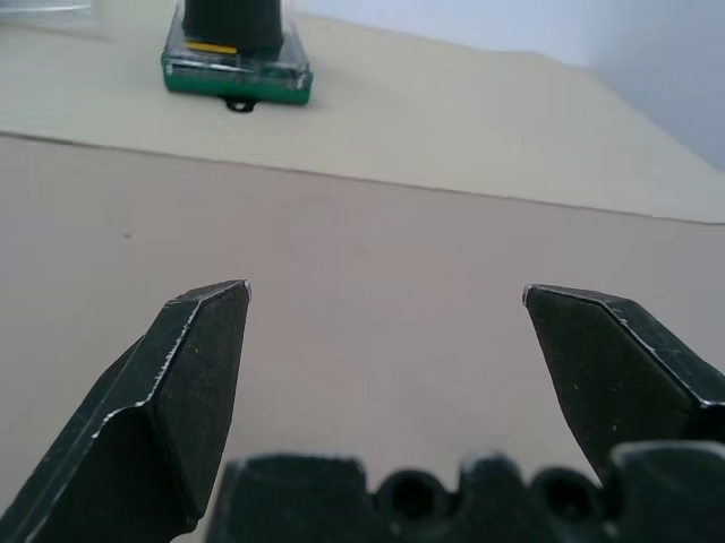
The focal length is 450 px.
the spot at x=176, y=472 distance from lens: 61 mm
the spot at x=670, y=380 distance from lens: 61 mm
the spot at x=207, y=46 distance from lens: 341 mm
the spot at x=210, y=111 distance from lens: 332 mm
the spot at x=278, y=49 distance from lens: 366 mm
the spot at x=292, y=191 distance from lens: 274 mm
